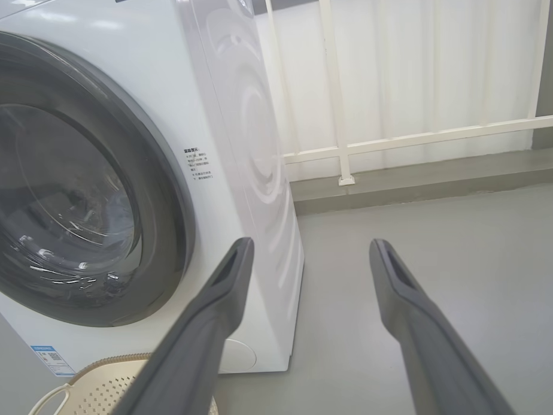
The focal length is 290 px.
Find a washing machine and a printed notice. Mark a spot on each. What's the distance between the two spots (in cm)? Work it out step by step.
Washing machine: pixel (148, 131), depth ≈ 37.8 cm
Printed notice: pixel (198, 162), depth ≈ 41.2 cm
Gap across the image ≈ 6.3 cm
Depth gap = 41.2 − 37.8 = 3.4 cm
Distance = √(gap across the image² + depth gap²) = √(6.3² + 3.4²) = 7.2 cm
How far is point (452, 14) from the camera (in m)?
1.074
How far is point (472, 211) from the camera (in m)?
1.093
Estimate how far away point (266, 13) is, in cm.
111.0
